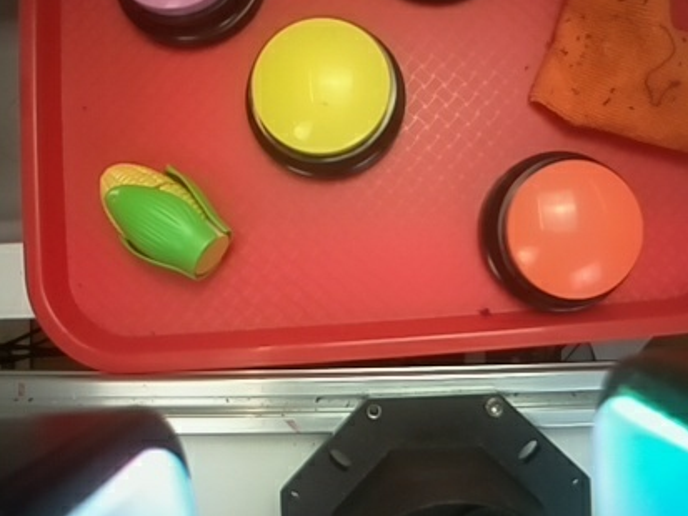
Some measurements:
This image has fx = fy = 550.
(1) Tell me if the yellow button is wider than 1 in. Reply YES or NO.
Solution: YES.
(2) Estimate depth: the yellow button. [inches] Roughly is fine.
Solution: Approx. 11 in.
